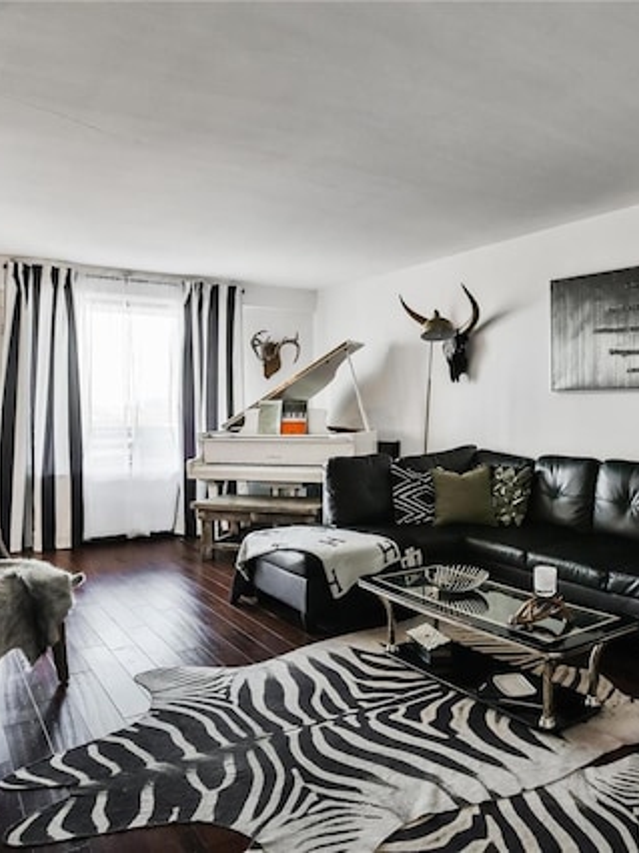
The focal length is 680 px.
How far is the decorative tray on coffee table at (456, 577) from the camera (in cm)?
320.0
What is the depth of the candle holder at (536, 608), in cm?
269.3
